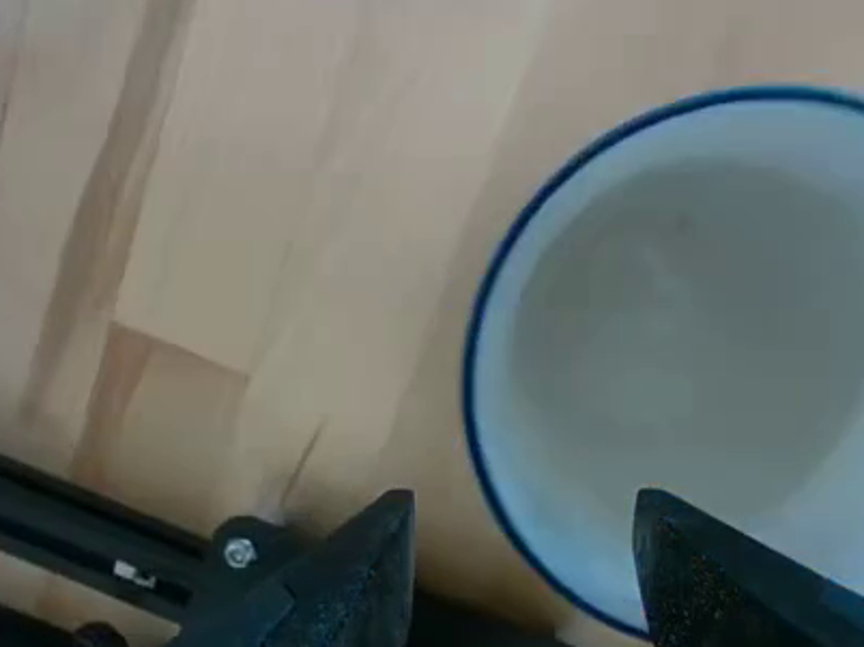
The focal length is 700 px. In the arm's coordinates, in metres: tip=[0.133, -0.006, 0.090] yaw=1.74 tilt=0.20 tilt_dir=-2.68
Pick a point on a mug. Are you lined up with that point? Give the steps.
Mug: pixel (764, 342)
Where the gripper would land: (512, 405)
Error right in the picture ≈ 0.073 m
Error up in the picture ≈ 0.019 m
Picture right, in the arm's axes = (cos(yaw), sin(yaw)) = (cos(1.74), sin(1.74)) = (-0.168, 0.986)
Picture up, in the arm's axes = (-sin(yaw), cos(yaw)) = (-0.986, -0.168)
Move = error right × picture right + error up × picture up = 0.073 × (-0.168, 0.986) + 0.019 × (-0.986, -0.168) = (-0.031, 0.069) m
Target = tip + move = (0.133, -0.006) + (-0.031, 0.069) = (0.102, 0.063) m
Length of the move = √((-0.031)² + 0.069²) = 0.076 m
Lined up (within 0.02 m)? 0.076 ≥ 0.02, so no
